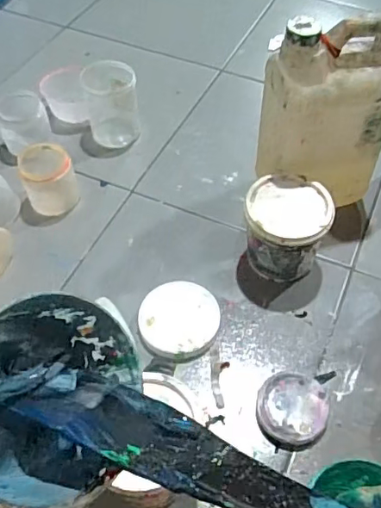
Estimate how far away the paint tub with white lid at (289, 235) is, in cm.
81.2
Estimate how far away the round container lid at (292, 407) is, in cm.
70.3
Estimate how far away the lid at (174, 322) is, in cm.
77.2
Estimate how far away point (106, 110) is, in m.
0.941
